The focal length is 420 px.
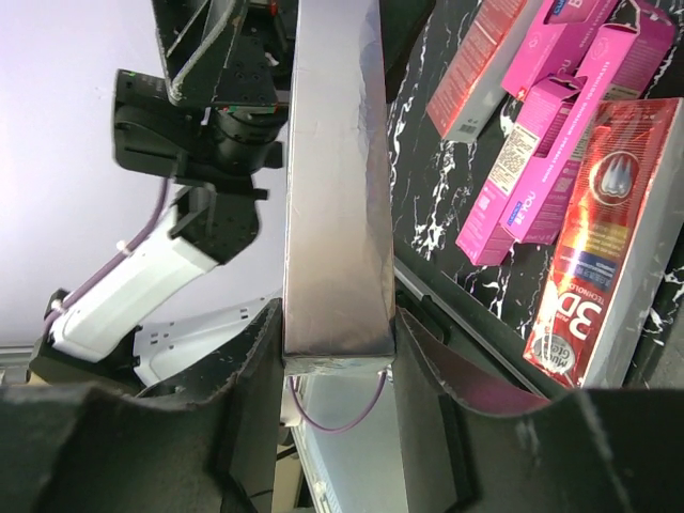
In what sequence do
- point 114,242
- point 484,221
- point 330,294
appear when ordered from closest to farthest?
point 330,294 → point 484,221 → point 114,242

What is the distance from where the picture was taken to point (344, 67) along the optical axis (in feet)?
0.592

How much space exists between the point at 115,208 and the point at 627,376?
0.724 meters

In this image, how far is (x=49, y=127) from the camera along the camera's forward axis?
2.007 feet

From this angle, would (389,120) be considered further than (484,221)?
Yes

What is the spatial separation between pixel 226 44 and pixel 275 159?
158 mm

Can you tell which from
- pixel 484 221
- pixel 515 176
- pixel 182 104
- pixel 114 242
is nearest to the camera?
pixel 182 104

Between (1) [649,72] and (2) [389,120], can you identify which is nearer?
(1) [649,72]

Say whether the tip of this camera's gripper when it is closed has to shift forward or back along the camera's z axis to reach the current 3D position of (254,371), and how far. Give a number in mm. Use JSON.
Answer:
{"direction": "back", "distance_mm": 50}

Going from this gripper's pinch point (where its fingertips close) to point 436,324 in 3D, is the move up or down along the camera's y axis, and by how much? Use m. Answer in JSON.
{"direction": "down", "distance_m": 0.054}

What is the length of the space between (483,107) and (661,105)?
195mm

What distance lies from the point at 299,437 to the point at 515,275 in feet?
2.479

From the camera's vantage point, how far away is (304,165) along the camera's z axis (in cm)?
16.3

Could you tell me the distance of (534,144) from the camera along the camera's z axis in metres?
0.336

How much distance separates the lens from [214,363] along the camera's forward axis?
0.333 ft

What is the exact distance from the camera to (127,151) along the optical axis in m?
0.313

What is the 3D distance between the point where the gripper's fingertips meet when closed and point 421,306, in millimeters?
386

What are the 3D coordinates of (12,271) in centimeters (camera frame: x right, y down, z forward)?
(-55.4, 1.8, 68.7)

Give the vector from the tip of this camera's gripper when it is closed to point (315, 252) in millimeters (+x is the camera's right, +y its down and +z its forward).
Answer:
(-9, -22, 2)

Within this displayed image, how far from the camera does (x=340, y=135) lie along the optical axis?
6.67 inches

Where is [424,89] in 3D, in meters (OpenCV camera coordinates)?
(0.103, -0.226, 0.548)

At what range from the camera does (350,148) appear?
16.8 centimetres

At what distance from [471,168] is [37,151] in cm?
62.5

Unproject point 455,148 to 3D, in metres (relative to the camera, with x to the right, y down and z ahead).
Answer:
(0.127, -0.131, 0.485)

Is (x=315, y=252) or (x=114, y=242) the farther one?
(x=114, y=242)

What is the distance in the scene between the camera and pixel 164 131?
0.305 metres

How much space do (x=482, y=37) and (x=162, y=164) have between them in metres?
0.308
